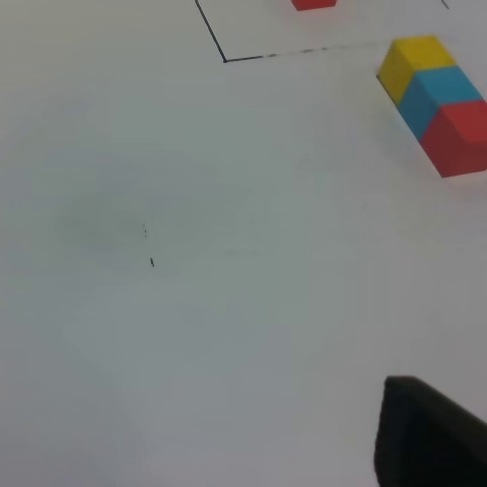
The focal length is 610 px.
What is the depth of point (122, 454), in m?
0.337
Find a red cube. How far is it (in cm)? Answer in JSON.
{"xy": [454, 141], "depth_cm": 45.0}
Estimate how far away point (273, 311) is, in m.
0.393
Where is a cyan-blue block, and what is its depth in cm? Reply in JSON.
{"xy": [433, 88], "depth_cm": 46.7}
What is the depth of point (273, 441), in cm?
34.5
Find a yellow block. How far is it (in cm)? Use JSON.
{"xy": [411, 55], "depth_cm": 48.9}
